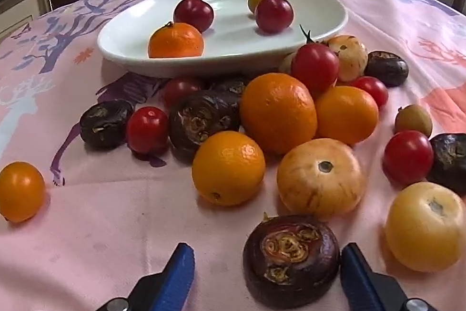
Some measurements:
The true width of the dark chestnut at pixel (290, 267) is 40 millimetres.
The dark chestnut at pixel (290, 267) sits 110 millimetres from the camera.
